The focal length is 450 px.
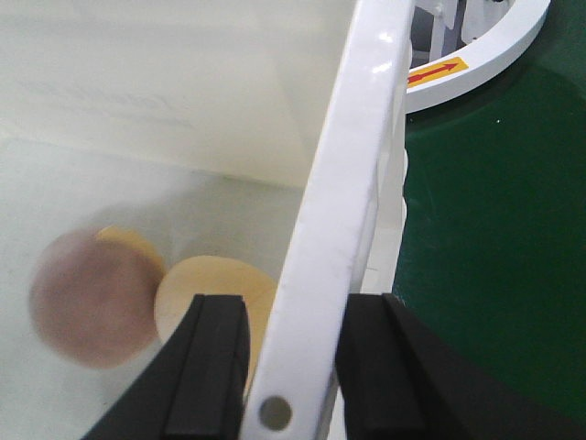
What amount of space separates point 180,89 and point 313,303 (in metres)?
0.204

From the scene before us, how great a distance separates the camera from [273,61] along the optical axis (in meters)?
0.208

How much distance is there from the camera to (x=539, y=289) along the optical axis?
0.376 meters

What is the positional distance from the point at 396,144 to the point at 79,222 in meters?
0.284

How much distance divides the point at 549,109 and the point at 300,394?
0.476 meters

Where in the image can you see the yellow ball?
(207,290)

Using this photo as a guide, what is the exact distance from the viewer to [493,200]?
42.4 centimetres

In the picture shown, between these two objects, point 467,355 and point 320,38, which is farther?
point 467,355

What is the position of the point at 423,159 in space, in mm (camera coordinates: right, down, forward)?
(131, -46, 454)

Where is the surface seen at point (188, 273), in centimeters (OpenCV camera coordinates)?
(-6.1, 4.0, 26.5)

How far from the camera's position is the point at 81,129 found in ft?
1.203

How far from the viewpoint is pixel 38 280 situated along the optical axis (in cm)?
26.9

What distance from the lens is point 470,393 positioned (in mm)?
69

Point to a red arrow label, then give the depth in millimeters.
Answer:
[439,68], 456 millimeters

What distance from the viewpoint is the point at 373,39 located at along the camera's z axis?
0.376 feet

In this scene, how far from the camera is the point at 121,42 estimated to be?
0.234 meters

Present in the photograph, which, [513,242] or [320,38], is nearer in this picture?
[320,38]

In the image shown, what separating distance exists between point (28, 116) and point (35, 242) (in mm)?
102

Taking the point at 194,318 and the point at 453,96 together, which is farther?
the point at 453,96
